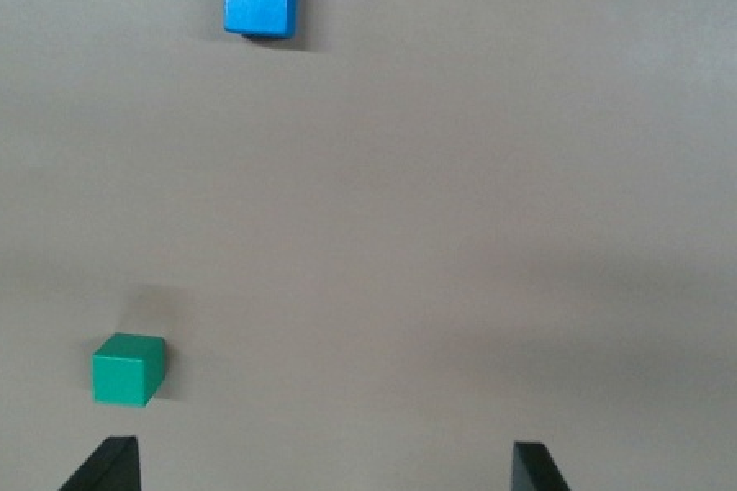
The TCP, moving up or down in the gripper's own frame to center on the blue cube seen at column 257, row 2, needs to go 195 millimeters up.
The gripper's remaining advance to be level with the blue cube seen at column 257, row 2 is 352 millimeters.
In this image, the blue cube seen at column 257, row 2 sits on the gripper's left.
